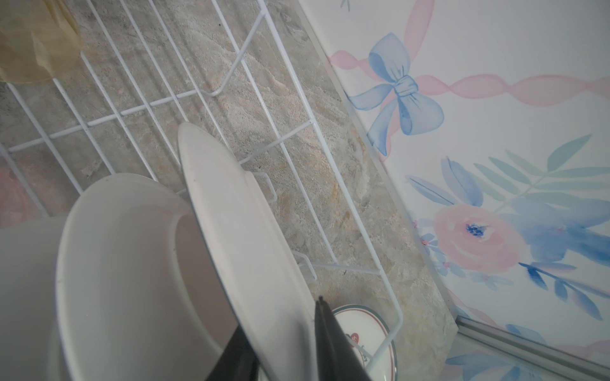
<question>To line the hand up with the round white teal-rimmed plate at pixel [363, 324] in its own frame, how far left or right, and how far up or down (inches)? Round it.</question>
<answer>right 5 inches; down 9 inches</answer>
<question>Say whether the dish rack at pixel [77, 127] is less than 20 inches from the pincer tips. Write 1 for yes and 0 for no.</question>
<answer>1</answer>
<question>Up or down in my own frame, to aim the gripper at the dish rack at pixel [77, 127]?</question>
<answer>up</answer>
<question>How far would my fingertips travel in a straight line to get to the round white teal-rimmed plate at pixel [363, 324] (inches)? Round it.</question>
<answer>around 12 inches</answer>
